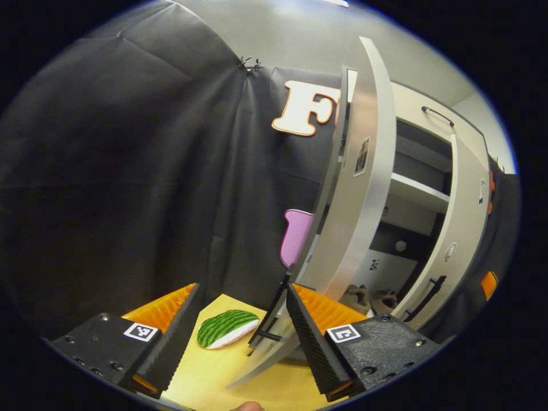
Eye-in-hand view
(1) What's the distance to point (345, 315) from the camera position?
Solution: 9.4 cm
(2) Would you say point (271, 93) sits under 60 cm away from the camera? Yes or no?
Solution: no
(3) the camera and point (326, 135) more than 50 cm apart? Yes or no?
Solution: yes
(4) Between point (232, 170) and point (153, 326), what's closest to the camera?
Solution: point (153, 326)
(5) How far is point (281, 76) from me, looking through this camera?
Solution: 69.9 cm
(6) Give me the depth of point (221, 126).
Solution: 62.8 cm
